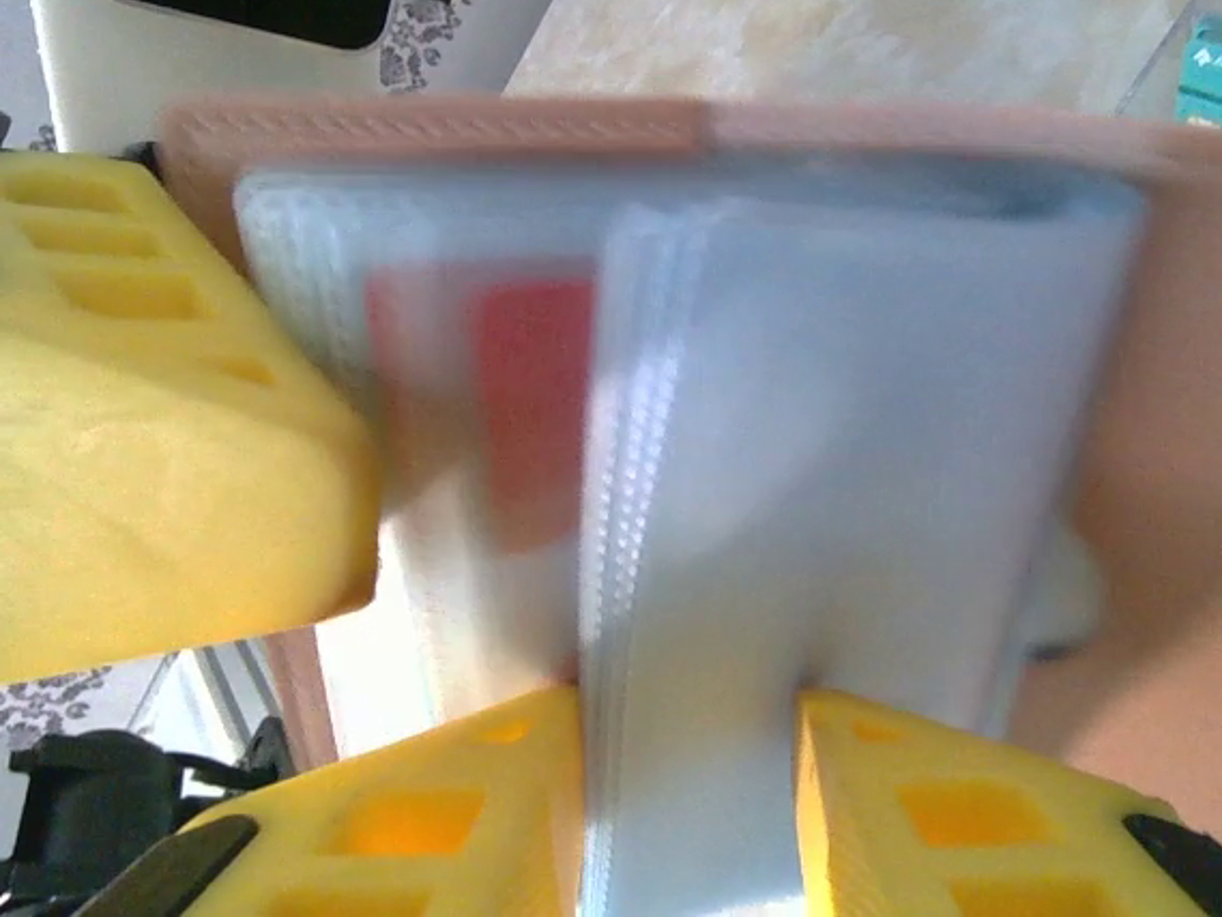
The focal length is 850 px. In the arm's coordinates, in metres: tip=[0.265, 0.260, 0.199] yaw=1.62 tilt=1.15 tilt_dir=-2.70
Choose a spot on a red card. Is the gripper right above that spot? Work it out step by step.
Red card: at (527, 402)
Going straight down, the gripper lands at: (693, 729)
Offset right in the picture ≈ 0.010 m (measured parallel to the ground, though from here the point appears left of the landing spot)
Offset up in the picture ≈ 0.023 m
Picture right, in the arm's axes = (cos(yaw), sin(yaw)) = (cos(1.62), sin(1.62)) = (-0.049, 0.999)
Picture up, in the arm's axes = (-sin(yaw), cos(yaw)) = (-0.999, -0.049)
Move = offset right × picture right + offset up × picture up = 0.010 × (-0.049, 0.999) + 0.023 × (-0.999, -0.049) = (-0.023, 0.009) m
Target = tip + move = (0.265, 0.260) + (-0.023, 0.009) = (0.242, 0.269) m
Length of the move = √((-0.023)² + 0.009²) = 0.025 m
Lined up (within 0.02 m)? 0.025 ≥ 0.02, so no
